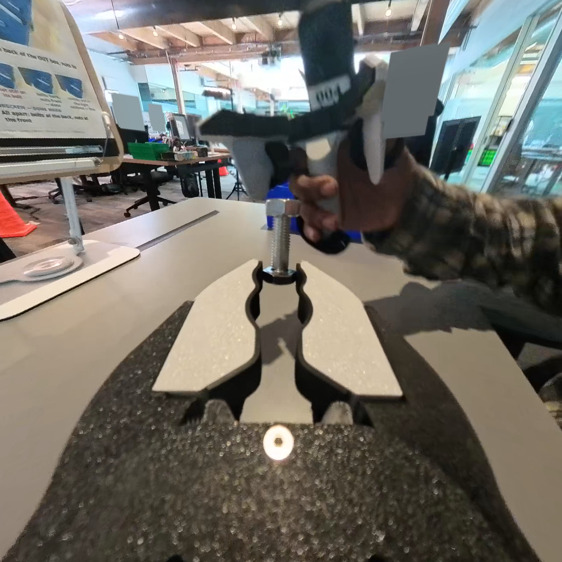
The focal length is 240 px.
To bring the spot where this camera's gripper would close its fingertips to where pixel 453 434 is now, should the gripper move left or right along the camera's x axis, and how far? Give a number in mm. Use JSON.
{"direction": "right", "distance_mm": 41}

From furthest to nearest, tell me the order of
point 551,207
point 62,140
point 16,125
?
point 62,140
point 16,125
point 551,207

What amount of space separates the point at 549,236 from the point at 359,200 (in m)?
0.179

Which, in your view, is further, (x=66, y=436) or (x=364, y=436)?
(x=66, y=436)

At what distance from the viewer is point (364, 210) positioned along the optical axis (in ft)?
0.746

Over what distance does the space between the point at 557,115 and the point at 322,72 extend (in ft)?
13.235

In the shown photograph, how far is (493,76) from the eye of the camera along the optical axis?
389.8 centimetres

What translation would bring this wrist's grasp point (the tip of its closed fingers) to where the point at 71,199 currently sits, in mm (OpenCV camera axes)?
(-346, -125, 247)

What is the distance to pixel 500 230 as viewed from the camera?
8.79 inches

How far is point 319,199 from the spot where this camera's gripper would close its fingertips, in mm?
102

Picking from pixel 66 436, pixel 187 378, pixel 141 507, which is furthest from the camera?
pixel 66 436

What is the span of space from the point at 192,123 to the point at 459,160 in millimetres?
3294

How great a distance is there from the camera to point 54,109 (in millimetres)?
326

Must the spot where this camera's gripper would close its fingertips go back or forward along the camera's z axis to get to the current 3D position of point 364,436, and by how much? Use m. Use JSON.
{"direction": "back", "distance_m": 0.093}

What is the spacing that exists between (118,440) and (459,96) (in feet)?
23.025

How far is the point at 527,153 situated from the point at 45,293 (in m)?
4.487

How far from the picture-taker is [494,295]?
370mm

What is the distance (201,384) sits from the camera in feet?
0.210

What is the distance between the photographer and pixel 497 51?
13.000 ft

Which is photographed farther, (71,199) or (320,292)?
(71,199)

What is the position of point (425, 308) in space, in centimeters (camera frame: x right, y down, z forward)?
(20.4, 3.8, 33.3)

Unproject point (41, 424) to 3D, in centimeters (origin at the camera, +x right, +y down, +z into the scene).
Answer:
(-19.0, 11.4, 18.7)

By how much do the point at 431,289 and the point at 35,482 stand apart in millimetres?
471

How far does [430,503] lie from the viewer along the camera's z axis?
4.2 cm

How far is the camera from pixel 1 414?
0.632ft

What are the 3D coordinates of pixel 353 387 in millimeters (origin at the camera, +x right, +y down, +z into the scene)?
(20, 29, 64)

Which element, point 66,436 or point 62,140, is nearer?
point 66,436
